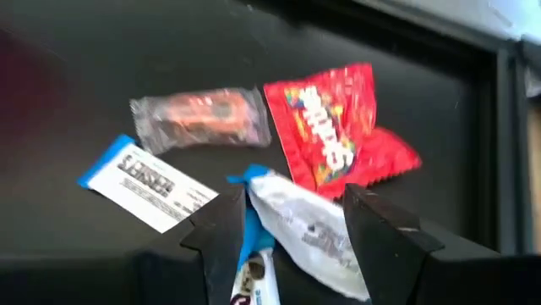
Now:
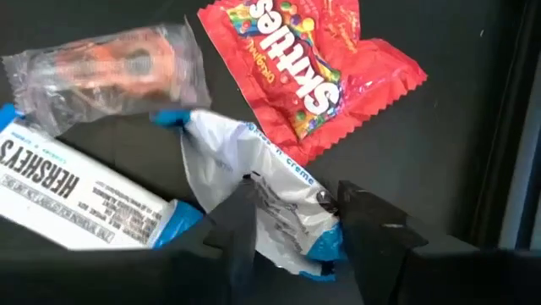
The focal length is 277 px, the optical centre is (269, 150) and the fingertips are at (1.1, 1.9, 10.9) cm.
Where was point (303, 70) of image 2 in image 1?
[330, 137]
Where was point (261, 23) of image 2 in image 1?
[306, 101]
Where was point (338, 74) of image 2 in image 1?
[354, 145]
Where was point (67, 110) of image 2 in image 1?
[170, 136]
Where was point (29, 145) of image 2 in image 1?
[143, 159]
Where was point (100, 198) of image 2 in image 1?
[191, 200]
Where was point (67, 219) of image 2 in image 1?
[165, 213]
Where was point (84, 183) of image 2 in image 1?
[178, 188]
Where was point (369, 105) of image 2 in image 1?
[375, 173]
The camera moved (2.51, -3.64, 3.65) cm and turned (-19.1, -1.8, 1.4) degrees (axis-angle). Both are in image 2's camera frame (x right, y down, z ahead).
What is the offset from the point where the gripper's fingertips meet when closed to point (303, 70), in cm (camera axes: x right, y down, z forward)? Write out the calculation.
In image 1: (330, 137)
Lens distortion: small
Without the rotation = (330, 137) rotated by (19.1, 1.8, -1.4) degrees = (343, 37)
Disparity in x = 343 - 303 = 40 px
Pixels from centre = 343 - 269 = 74 px
Depth = (focal length * move right - pixels from centre * move ahead) / disparity = (277 * 2.51 - 74 * 3.65) / 40 = (695.27 - 270.1) / 40 = 425.17 / 40 = 10.6 cm
Right of the camera = (x - centre x) * depth / focal length = (303 - 269) * 10.6 / 277 = 1.3 cm
Down from the camera = (y - centre y) * depth / focal length = (70 - 150) * 10.6 / 277 = -3.1 cm
Offset = (right, down, depth) - fingertips = (1.3, -3.1, 10.6) - (1.1, 1.9, 10.9) = (0.2, -5.0, -0.3) cm
Between the fingers? no
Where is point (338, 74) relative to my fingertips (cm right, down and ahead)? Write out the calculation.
In image 1: (354, 145)
Lens distortion: small
Without the rotation = (354, 145) rotated by (19.1, 1.8, -1.4) degrees = (368, 45)
Disparity in x = 368 - 338 = 30 px
Pixels from centre = 368 - 269 = 99 px
Depth = (focal length * move right - pixels from centre * move ahead) / disparity = (277 * 2.51 - 99 * 3.65) / 30 = (695.27 - 361.35) / 30 = 333.92 / 30 = 11.1 cm
Right of the camera = (x - centre x) * depth / focal length = (338 - 269) * 11.1 / 277 = 2.8 cm
Down from the camera = (y - centre y) * depth / focal length = (74 - 150) * 11.1 / 277 = -3.0 cm
Offset = (right, down, depth) - fingertips = (2.8, -3.0, 11.1) - (1.1, 1.9, 10.9) = (1.7, -4.9, 0.2) cm
Between the fingers? no
